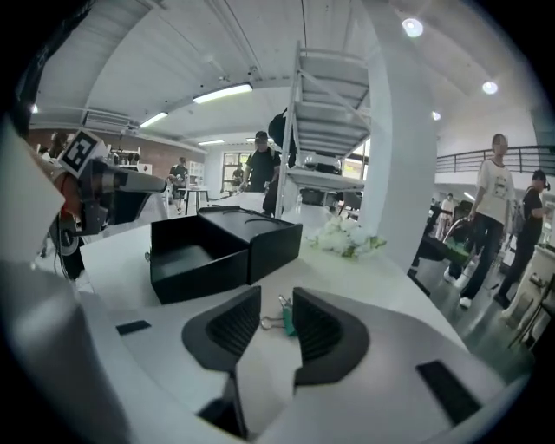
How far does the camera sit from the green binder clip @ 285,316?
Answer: 13.7 centimeters.
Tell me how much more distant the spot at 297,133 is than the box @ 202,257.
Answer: 79.2 centimeters.
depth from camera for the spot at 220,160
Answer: 468.1 centimeters.
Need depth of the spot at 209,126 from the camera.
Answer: 353.6 centimeters.
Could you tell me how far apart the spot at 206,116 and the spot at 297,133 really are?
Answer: 374.3 centimeters.
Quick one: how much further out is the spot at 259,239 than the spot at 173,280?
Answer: 7.7 centimeters.
